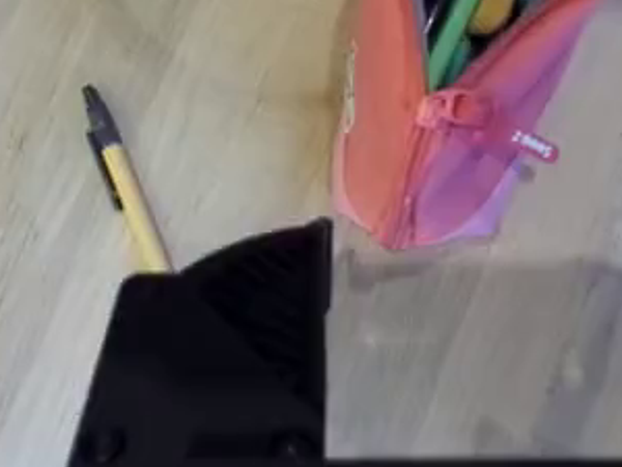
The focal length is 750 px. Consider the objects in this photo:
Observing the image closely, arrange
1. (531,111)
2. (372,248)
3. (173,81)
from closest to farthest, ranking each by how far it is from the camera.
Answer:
(531,111)
(372,248)
(173,81)

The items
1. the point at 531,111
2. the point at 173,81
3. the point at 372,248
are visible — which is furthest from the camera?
the point at 173,81

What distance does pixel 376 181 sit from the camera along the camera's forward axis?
1.012 feet

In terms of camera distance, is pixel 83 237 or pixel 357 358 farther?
pixel 83 237

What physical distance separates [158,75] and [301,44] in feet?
0.245

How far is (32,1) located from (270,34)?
0.130 metres

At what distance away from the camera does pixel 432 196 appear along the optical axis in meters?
0.301

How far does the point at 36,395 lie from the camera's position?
0.368 metres

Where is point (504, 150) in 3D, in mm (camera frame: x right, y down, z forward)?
(78, -33, 300)

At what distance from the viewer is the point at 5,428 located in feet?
1.206

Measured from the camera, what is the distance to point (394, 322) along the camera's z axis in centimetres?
35.2

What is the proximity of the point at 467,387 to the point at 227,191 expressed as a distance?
0.480ft

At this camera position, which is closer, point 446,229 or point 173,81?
point 446,229

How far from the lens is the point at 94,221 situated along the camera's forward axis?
1.237 feet

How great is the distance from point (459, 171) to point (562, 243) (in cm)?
8.3

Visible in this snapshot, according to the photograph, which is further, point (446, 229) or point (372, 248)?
point (372, 248)

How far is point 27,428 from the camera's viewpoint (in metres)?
0.366

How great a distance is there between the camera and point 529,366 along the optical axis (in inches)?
13.47

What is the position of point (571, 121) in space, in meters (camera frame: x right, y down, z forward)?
(0.125, -0.054, 0.356)

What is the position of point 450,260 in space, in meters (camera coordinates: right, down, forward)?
(0.066, 0.012, 0.353)

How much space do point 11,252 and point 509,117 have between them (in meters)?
0.249

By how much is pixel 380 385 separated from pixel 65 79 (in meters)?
0.221

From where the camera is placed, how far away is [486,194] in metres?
0.324
